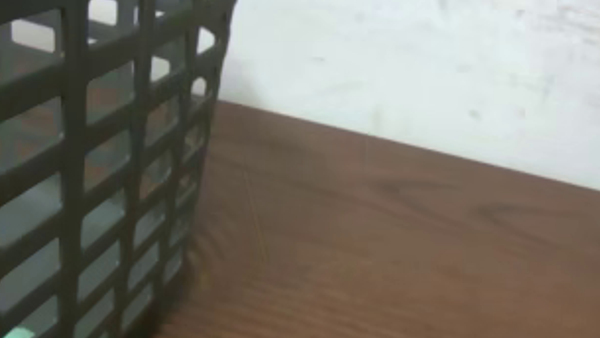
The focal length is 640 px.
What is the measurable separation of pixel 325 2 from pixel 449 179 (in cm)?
18.8

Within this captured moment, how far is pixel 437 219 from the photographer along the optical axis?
1.615ft

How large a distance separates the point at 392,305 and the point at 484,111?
0.263m

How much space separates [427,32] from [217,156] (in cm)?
21.1

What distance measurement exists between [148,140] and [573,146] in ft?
1.496

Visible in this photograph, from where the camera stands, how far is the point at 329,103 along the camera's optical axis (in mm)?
614

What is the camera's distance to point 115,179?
0.219 meters

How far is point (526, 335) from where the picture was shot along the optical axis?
1.240 ft

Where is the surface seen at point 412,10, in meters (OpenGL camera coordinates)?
(0.098, 0.135, -0.558)

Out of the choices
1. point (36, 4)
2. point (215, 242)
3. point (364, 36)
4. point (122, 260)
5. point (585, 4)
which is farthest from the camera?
point (364, 36)

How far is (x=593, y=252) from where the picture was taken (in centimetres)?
47.8

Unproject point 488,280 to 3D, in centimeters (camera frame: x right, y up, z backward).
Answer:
(13.1, -7.7, -42.6)

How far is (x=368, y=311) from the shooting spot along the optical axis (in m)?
0.381

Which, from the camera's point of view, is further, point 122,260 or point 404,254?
point 404,254

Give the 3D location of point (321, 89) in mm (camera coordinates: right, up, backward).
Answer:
(22, 73, -610)

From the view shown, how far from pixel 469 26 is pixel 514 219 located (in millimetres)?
171

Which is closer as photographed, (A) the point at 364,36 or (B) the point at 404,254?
(B) the point at 404,254

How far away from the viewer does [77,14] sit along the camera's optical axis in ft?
0.559

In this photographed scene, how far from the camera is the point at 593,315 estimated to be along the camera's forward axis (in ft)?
1.332

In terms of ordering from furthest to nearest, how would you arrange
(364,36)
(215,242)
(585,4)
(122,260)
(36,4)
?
1. (364,36)
2. (585,4)
3. (215,242)
4. (122,260)
5. (36,4)

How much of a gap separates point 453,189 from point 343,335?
0.743ft

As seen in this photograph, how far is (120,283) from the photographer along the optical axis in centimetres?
26.0

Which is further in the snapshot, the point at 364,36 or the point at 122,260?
the point at 364,36
